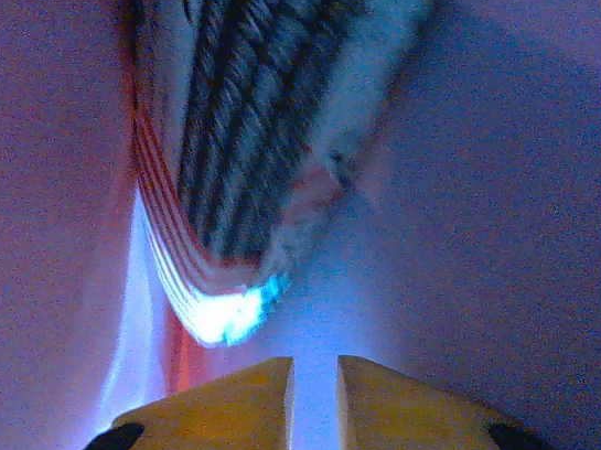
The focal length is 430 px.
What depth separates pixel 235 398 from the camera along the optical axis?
0.072m

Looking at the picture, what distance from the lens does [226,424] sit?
6.5 centimetres

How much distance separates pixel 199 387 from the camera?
0.077m

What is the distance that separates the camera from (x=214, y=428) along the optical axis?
6.5cm

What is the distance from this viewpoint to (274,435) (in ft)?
0.208

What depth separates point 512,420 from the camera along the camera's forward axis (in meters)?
0.066

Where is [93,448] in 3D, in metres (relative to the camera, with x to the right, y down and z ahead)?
(-0.028, 0.030, 0.059)

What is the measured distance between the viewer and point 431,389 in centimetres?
7.4

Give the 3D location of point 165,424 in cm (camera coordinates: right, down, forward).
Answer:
(-2.0, 3.0, 6.5)

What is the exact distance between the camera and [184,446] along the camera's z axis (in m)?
0.060

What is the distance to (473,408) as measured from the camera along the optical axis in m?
0.068
